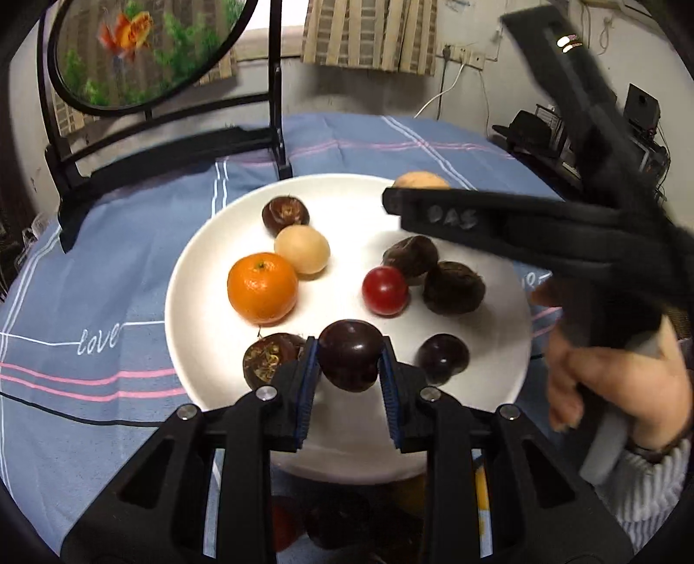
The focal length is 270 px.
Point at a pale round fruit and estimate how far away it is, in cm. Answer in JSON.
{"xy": [303, 249], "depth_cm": 18.0}
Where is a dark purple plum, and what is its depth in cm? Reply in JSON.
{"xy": [350, 359], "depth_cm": 10.3}
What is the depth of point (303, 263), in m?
0.181
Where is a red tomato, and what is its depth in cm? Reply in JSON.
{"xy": [385, 289], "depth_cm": 16.7}
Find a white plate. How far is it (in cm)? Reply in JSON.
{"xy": [209, 260], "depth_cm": 18.4}
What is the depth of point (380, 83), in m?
0.818
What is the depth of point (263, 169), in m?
0.316
